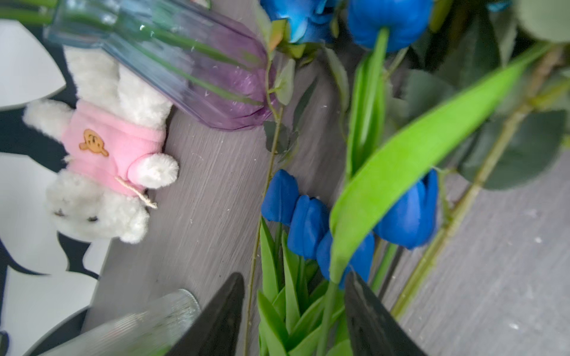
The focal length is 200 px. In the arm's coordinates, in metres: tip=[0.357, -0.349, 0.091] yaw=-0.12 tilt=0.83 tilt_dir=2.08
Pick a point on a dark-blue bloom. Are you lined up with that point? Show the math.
Dark-blue bloom: pixel (278, 206)
Spot straight below the gripper: (341, 253)
Offset right in the image ≈ -0.040 m
Offset up in the image ≈ 0.034 m
Image right, in the arm's axes = (cos(yaw), sin(yaw)) = (cos(-0.12), sin(-0.12)) = (0.993, -0.120)
Image up, in the arm's axes = (-sin(yaw), cos(yaw)) = (0.120, 0.993)
Move = offset right × image right + offset up × image up = -0.040 × (0.993, -0.120) + 0.034 × (0.120, 0.993) = (-0.036, 0.039) m
Target = tip + move = (0.357, -0.349) + (-0.036, 0.039) = (0.321, -0.310) m
Distance to move = √((-0.036)² + 0.039²) = 0.053 m
Lined up (within 0.02 m)? 0.053 ≥ 0.02, so no
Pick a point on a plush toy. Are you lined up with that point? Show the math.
Plush toy: pixel (111, 134)
Spot straight below the gripper: (341, 253)
Offset right in the image ≈ -0.283 m
Offset up in the image ≈ 0.125 m
Image right, in the arm's axes = (cos(yaw), sin(yaw)) = (cos(-0.12), sin(-0.12)) = (0.993, -0.120)
Image up, in the arm's axes = (-sin(yaw), cos(yaw)) = (0.120, 0.993)
Move = offset right × image right + offset up × image up = -0.283 × (0.993, -0.120) + 0.125 × (0.120, 0.993) = (-0.266, 0.158) m
Target = tip + move = (0.357, -0.349) + (-0.266, 0.158) = (0.091, -0.191) m
Distance to move = √((-0.266)² + 0.158²) = 0.309 m
Lined up (within 0.02 m)? 0.309 ≥ 0.02, so no
